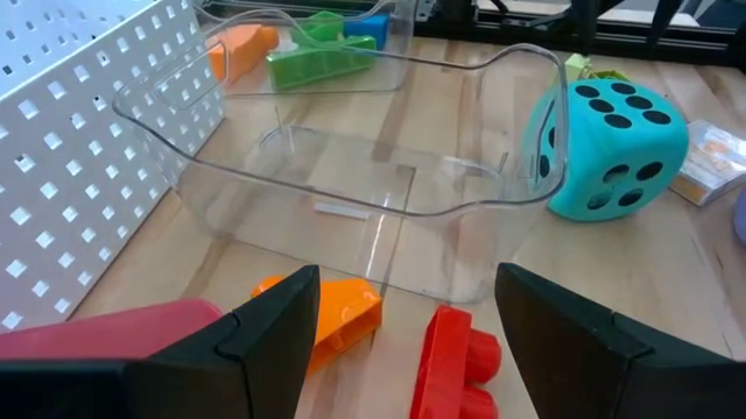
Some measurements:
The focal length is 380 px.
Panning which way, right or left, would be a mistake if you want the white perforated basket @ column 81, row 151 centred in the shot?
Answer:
Right
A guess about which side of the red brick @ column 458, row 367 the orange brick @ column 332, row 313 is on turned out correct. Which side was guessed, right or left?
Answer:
Left
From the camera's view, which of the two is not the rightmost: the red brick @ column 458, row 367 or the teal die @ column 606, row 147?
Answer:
The red brick
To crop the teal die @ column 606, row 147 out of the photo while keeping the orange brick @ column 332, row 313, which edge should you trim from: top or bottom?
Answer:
Top
